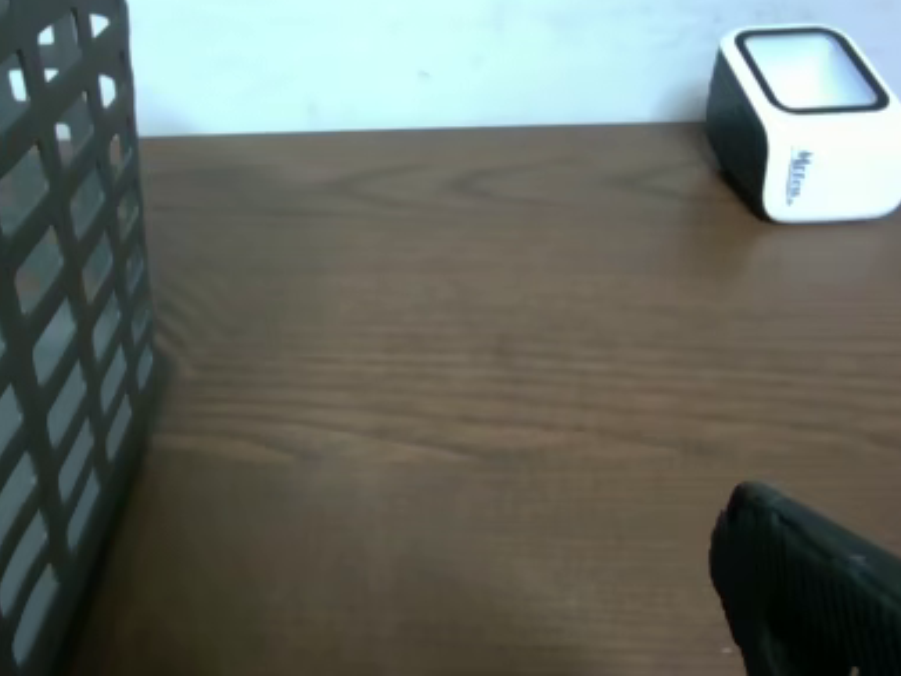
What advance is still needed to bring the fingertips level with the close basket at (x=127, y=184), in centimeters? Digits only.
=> 17.9
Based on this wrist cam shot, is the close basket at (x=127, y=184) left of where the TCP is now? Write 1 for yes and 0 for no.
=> 1
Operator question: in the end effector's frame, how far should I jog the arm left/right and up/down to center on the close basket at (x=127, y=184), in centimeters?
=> left: 7.6, down: 2.3
